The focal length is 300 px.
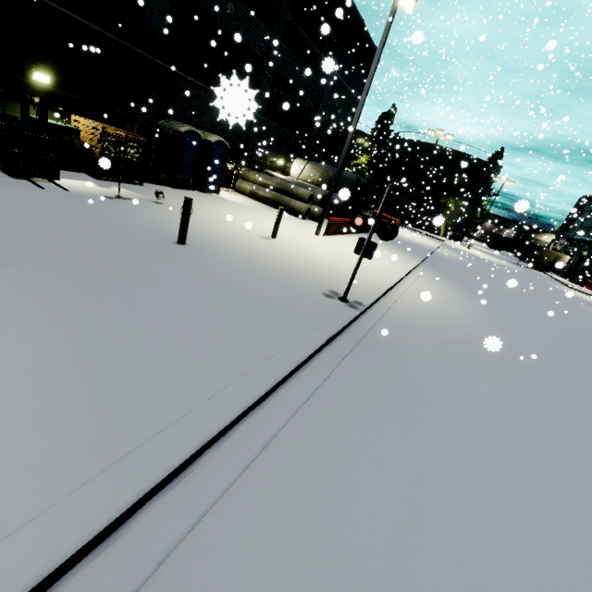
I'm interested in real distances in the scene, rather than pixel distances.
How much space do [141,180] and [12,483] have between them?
13586 millimetres

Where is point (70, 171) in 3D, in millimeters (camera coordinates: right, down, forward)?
(-8721, -4817, 11461)

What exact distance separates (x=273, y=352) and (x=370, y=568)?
8.65ft

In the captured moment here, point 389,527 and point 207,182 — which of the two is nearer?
point 389,527

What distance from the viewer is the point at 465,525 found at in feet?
10.4

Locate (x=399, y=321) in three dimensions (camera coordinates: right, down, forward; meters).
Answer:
(2.84, 0.70, 8.16)

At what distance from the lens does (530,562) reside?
9.93ft

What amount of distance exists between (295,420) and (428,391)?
2895 mm

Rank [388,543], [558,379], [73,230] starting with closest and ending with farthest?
1. [388,543]
2. [73,230]
3. [558,379]

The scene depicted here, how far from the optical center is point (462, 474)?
3.81 meters

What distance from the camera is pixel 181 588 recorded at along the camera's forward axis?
207cm

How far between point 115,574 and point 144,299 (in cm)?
351

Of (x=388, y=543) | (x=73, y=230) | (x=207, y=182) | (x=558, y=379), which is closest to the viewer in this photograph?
(x=388, y=543)

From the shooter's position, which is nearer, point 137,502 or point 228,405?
point 137,502

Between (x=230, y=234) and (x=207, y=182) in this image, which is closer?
(x=230, y=234)

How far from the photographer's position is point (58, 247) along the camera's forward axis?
17.7ft

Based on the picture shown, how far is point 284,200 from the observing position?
19.0 metres

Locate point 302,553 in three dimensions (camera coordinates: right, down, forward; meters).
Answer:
(0.05, 2.16, 2.49)

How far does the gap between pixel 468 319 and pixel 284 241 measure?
718cm

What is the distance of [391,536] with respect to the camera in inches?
112

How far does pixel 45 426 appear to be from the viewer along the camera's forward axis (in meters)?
2.50

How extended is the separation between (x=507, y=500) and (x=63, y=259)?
7.44 meters

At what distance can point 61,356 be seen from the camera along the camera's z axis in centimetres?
320
